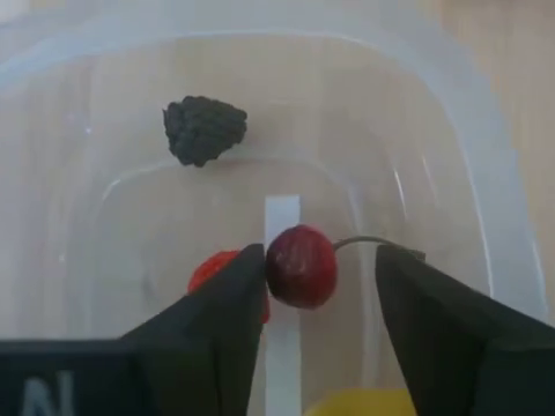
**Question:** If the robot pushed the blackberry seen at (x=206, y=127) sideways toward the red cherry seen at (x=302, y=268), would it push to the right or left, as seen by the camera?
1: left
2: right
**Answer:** 2

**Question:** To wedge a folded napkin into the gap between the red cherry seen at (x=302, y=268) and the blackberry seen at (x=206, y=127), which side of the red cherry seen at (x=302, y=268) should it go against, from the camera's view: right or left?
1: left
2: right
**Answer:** 1

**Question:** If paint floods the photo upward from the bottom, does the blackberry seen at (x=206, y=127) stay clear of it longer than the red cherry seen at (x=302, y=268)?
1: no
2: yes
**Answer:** 2

